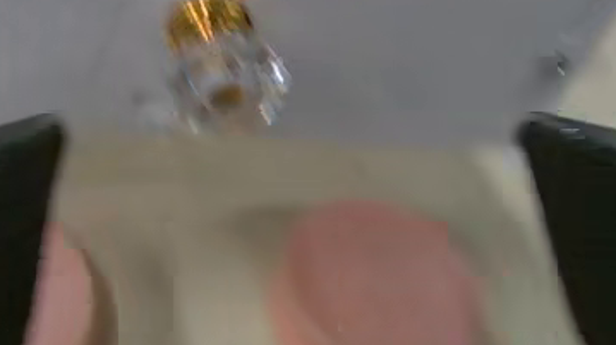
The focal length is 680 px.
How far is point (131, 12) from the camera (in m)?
0.102
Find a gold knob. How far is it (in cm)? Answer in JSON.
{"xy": [217, 50], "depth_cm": 9.8}
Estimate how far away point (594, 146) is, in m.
0.081
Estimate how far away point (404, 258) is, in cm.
17.8
